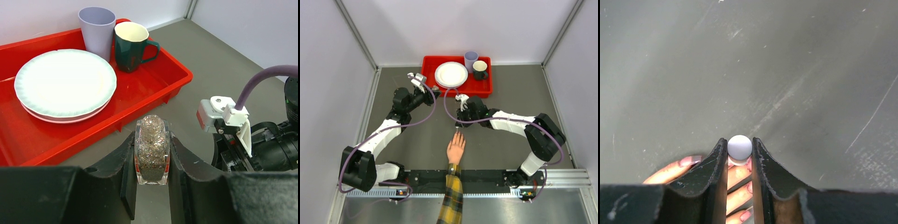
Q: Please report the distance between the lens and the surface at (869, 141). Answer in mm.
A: 172 mm
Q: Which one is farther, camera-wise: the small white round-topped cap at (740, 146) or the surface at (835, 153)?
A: the surface at (835, 153)
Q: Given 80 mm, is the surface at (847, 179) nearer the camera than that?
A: no
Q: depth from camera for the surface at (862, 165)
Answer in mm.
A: 175 mm
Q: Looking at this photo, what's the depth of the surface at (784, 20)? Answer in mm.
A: 188 mm
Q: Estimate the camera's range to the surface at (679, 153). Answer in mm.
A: 237 mm
